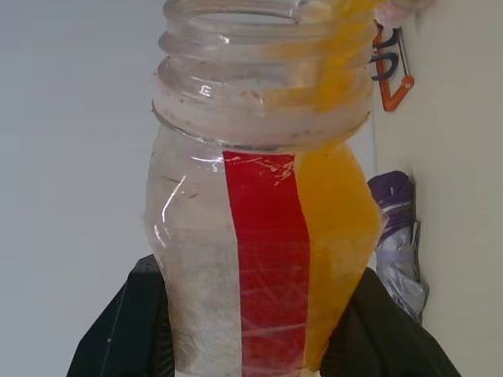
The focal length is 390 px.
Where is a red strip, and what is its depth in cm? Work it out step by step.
Location: (270, 223)
Endpoints: (240, 306), (307, 304)
Size in pixels = √((307 − 240)² + (306 − 304)²) = 67 px
Real size ≈ 1.1 cm
Depth = focal length × real size ÷ size in pixels = 390 × 1.1 ÷ 67 = 6.4 cm
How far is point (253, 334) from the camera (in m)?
0.070
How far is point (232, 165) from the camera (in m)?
0.064
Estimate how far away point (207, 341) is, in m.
0.074
